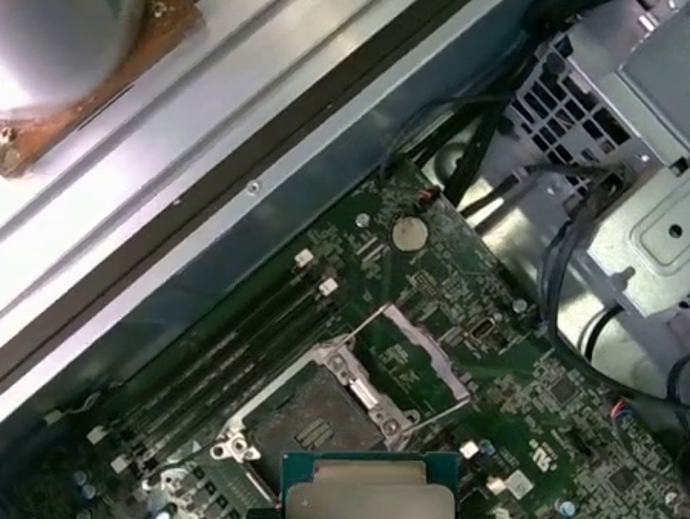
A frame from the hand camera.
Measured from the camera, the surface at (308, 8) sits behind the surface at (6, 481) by 3 inches.
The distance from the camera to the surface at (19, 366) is 8 inches.
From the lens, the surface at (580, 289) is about 14 inches away.
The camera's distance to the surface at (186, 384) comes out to 13 inches.
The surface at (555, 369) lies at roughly 13 inches from the camera.
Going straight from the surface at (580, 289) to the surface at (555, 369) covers 2 inches.
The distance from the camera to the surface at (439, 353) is 13 inches.
